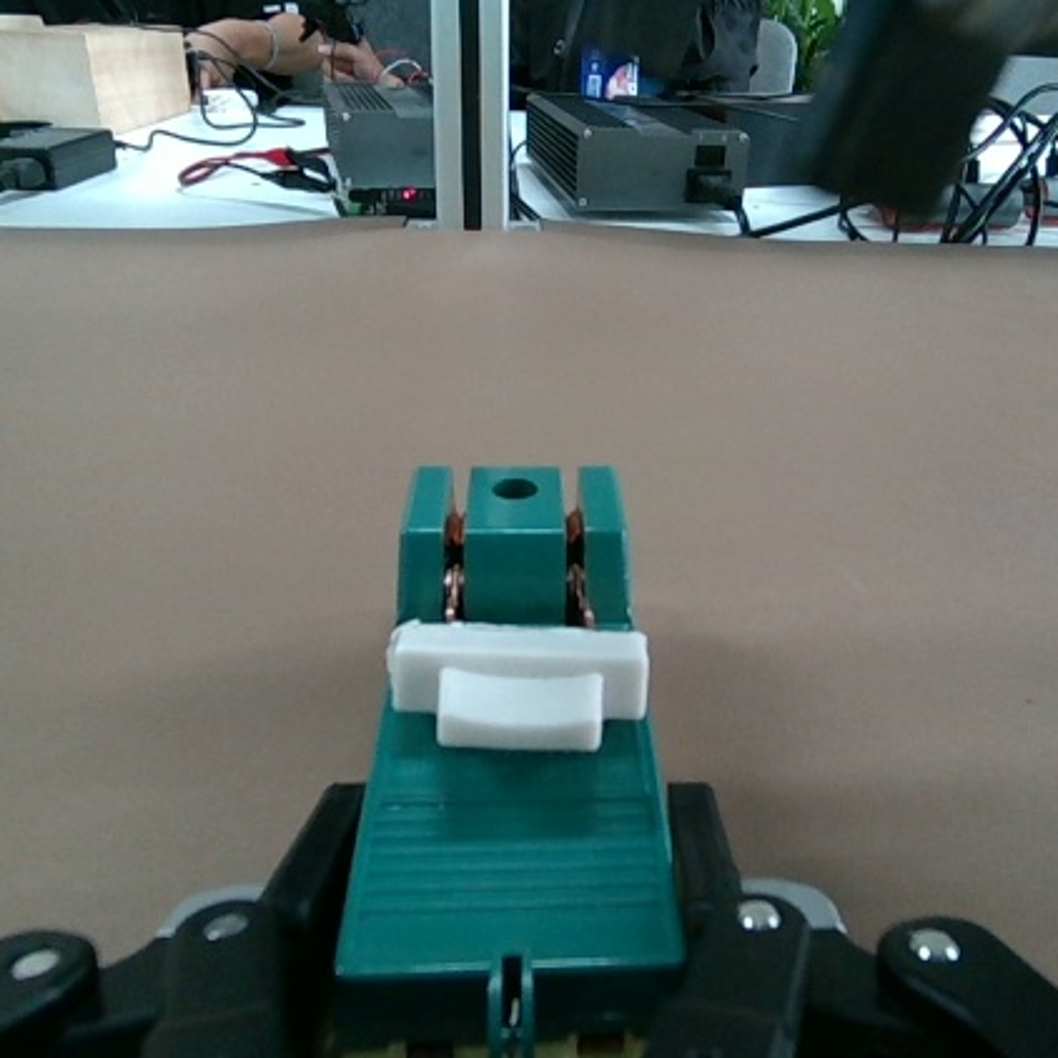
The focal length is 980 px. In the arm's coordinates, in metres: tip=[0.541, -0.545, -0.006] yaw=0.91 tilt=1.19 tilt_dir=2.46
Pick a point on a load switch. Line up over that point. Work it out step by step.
Load switch: at (510, 833)
Where the gripper would land: (523, 834)
Gap right in the image ≈ 0.000 m
Gap up in the image ≈ -0.024 m
Image right, in the arm's axes = (cos(yaw), sin(yaw)) = (cos(0.91), sin(0.91)) = (0.614, 0.790)
Image up, in the arm's axes = (-sin(yaw), cos(yaw)) = (-0.790, 0.614)
Move = gap right × image right + gap up × image up = 0.000 × (0.614, 0.790) + (-0.024) × (-0.790, 0.614) = (0.019, -0.015) m
Target = tip + move = (0.541, -0.545) + (0.019, -0.015) = (0.560, -0.560) m
Distance to move = √(0.019² + (-0.015)²) = 0.024 m
Lined up to begin with (within 0.02 m)? 0.024 ≥ 0.02, so no
